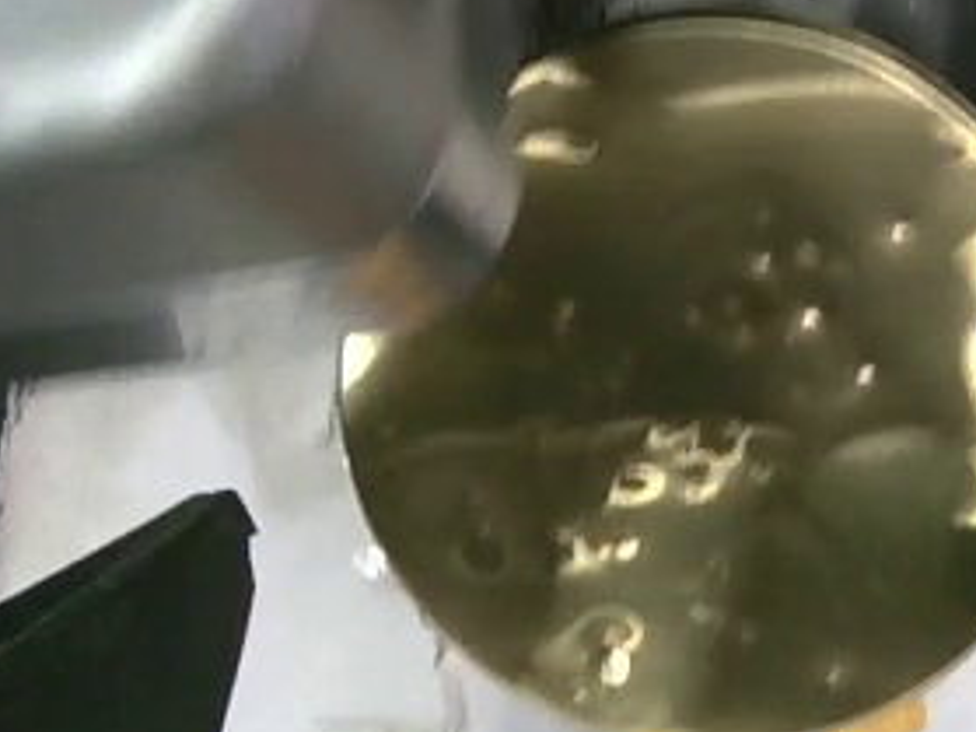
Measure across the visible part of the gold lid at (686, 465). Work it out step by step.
Physical size ≈ 8.0 cm
Edge pixels: (540, 694), (932, 81)
Size in pixels = √((932 − 540)² + (694 − 81)²) = 728 px
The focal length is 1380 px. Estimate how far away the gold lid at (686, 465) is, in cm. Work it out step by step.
Distance = focal length × physical size / size in pixels = 1380 × 8.0 / 728 = 15.2 cm
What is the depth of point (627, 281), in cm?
14.7
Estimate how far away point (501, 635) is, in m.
0.15
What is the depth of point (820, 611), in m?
0.15
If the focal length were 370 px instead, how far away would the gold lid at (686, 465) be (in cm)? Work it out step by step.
Distance = focal length × physical size / size in pixels = 370 × 8.0 / 728 = 4.1 cm
